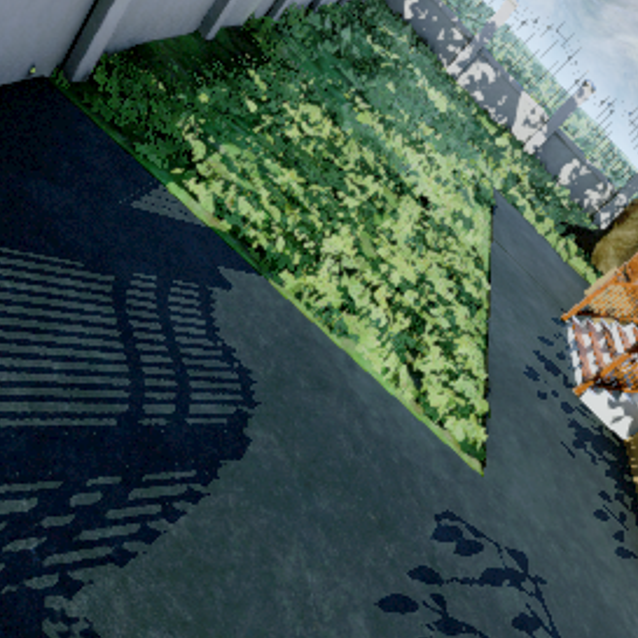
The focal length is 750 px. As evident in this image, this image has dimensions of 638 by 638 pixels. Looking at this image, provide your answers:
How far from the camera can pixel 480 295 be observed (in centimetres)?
1118

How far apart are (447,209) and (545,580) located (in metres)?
7.42

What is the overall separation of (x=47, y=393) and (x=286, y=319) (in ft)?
9.37

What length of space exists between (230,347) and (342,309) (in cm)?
218

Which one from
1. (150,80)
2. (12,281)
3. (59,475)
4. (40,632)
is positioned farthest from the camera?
(150,80)

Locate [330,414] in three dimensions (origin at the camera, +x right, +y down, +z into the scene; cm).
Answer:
(8, 78, 593)

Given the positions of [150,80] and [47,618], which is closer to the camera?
[47,618]

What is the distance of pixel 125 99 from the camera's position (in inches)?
290

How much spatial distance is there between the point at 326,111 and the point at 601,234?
10838 millimetres

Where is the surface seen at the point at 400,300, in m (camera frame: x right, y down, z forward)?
(0.89, -0.14, 8.68)

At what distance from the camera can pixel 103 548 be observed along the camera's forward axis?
11.4 ft

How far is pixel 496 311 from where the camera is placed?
37.1 feet

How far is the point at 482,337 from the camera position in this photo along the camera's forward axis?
33.2 ft

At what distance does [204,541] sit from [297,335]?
2762 mm

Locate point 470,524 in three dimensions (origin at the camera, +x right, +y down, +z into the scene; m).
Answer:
(1.29, 1.77, 6.27)

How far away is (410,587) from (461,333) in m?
4.67

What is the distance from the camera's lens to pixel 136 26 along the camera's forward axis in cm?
778

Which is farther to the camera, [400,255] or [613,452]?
[613,452]

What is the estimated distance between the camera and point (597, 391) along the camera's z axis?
11.5m

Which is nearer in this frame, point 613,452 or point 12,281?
point 12,281

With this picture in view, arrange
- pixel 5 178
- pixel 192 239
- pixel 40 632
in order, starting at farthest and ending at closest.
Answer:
pixel 192 239 → pixel 5 178 → pixel 40 632

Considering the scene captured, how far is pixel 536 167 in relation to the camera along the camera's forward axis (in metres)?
23.7

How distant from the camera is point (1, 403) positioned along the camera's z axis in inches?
146
